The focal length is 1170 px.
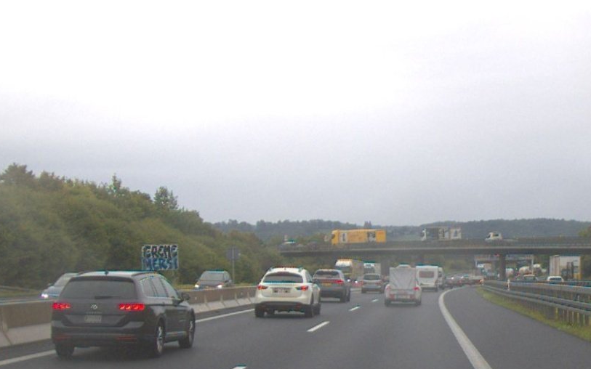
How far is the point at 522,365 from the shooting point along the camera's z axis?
64.1ft

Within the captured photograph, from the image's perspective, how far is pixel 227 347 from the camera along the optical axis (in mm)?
24224

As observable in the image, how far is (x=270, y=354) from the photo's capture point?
2196 centimetres

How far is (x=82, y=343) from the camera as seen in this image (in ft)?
64.7

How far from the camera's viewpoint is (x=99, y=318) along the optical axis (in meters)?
19.7

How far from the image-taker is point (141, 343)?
19.8 meters

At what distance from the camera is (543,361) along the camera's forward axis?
66.8 ft

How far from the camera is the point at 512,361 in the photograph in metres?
20.4

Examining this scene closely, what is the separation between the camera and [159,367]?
753 inches
